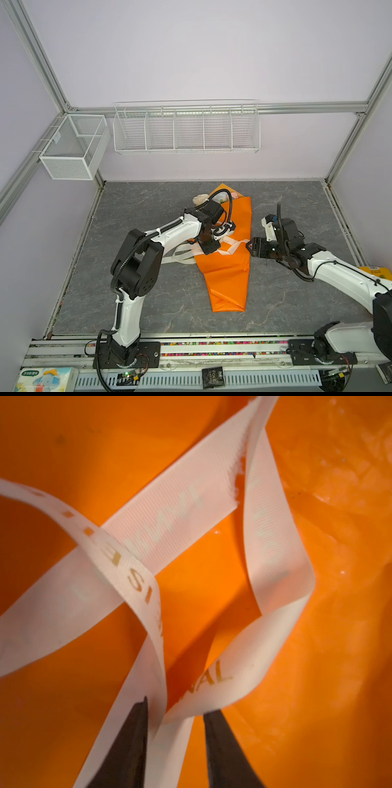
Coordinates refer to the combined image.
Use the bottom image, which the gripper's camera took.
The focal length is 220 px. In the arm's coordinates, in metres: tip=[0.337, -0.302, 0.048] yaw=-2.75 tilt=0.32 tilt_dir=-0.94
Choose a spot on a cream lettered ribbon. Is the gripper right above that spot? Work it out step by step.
Cream lettered ribbon: pixel (125, 531)
Going straight down, the gripper lands at: (169, 716)
Offset right in the image ≈ -0.016 m
Offset up in the image ≈ 0.071 m
Image right, in the arm's axes = (cos(yaw), sin(yaw)) = (cos(-2.75), sin(-2.75)) = (-0.924, -0.382)
Image up, in the arm's axes = (-sin(yaw), cos(yaw)) = (0.382, -0.924)
Move = offset right · image right + offset up · image up = -0.016 · (-0.924, -0.382) + 0.071 · (0.382, -0.924) = (0.042, -0.059) m
New position = tip + move = (0.337, -0.302) + (0.042, -0.059) = (0.379, -0.361) m
Distance to move = √(0.042² + (-0.059)²) = 0.072 m
Lined up (within 0.02 m)? 0.072 ≥ 0.02, so no
